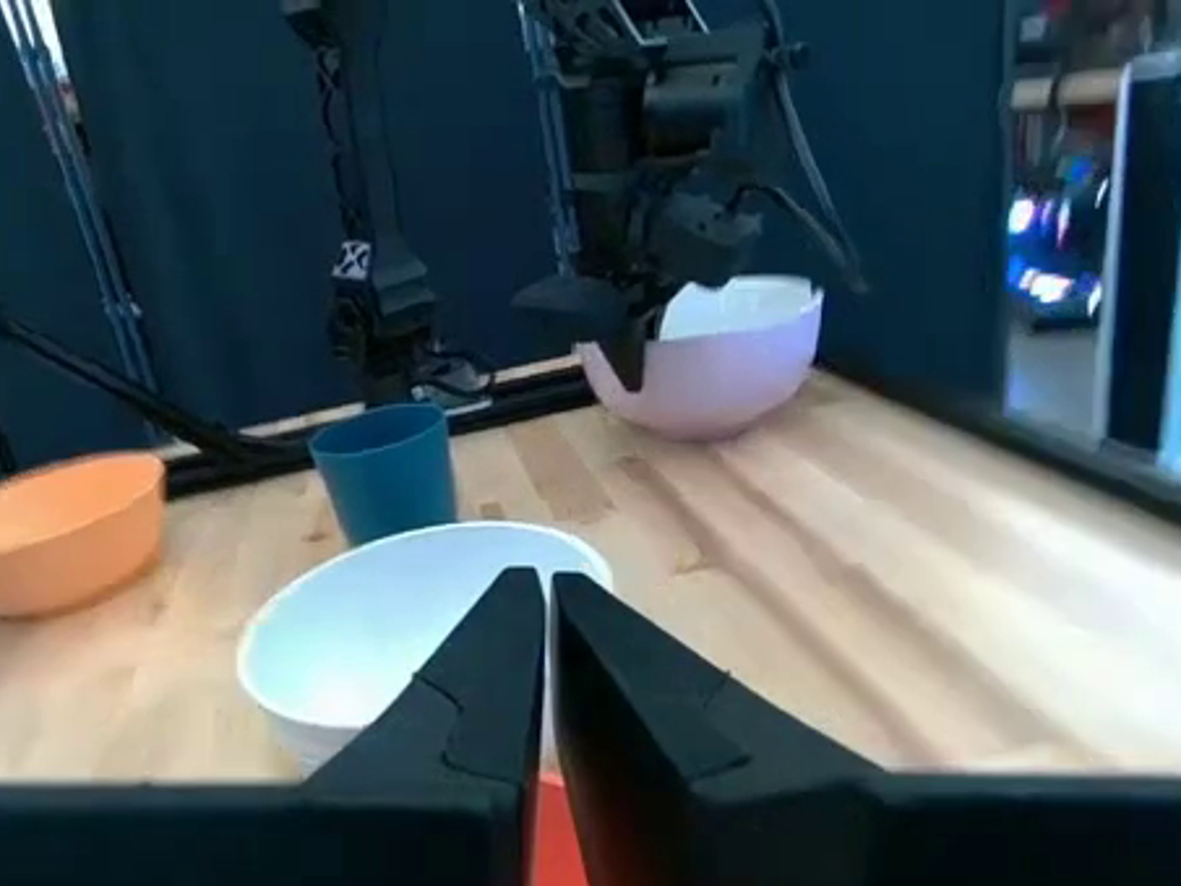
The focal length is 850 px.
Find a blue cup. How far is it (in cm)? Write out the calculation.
Location: (381, 452)
Edge pixels: (327, 486), (448, 456)
Span in pixels = sqrt((448 - 327)^2 + (486 - 456)^2) = 125 px
Physical span ≈ 7.0 cm
Depth = focal length * physical span / span in pixels = 850 * 7.0 / 125 = 47.6 cm
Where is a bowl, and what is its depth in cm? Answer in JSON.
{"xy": [40, 543], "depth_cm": 54.7}
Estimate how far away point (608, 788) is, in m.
0.078
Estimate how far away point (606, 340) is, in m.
0.526
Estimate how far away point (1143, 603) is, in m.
0.358
